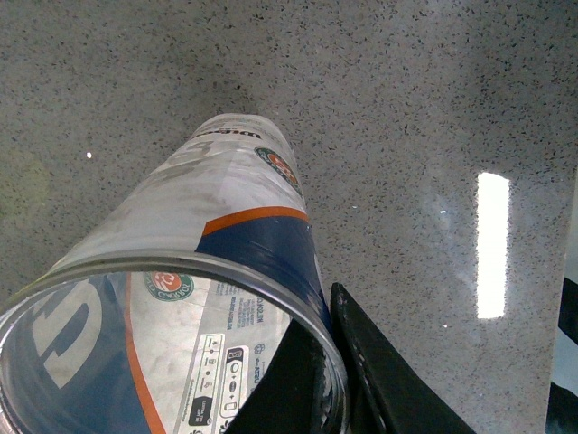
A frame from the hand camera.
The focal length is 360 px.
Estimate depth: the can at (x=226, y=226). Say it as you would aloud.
seven centimetres

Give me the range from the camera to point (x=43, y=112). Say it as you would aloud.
twenty-seven centimetres

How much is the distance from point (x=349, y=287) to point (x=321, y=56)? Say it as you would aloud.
nineteen centimetres

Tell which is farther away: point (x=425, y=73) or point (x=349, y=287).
point (x=349, y=287)

